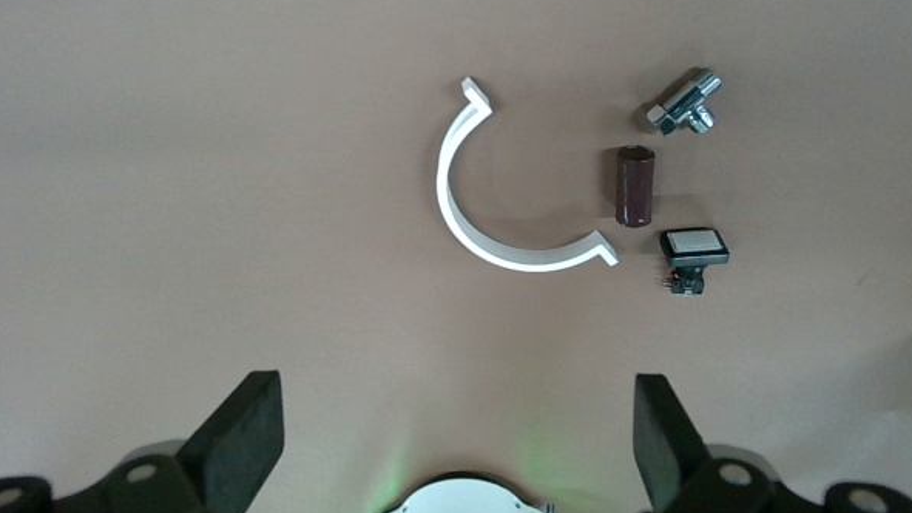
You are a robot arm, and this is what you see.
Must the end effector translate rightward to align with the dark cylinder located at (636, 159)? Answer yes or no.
Yes.

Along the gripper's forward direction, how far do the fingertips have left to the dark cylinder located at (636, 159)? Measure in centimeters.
30.5

